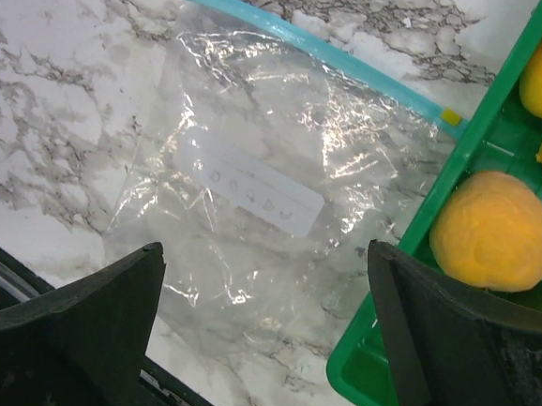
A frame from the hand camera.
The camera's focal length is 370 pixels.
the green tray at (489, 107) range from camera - 9 in
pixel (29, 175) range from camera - 17 in
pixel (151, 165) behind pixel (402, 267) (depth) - 11 in
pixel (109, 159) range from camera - 16 in
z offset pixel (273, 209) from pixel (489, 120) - 3 in
